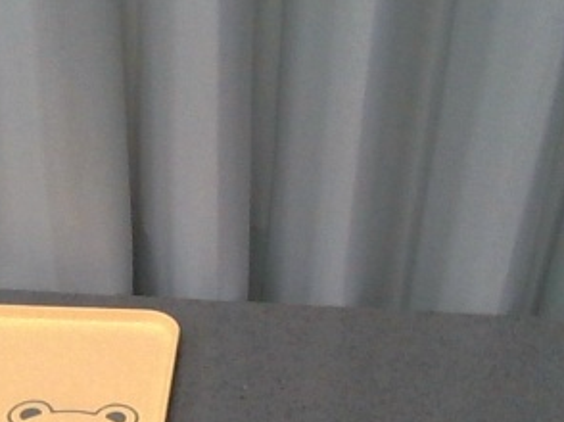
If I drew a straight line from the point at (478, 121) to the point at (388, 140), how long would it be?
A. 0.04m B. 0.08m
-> B
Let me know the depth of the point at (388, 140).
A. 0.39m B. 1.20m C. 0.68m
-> C
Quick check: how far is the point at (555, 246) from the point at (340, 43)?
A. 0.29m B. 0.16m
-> A
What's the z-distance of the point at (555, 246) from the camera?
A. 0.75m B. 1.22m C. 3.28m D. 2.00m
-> A
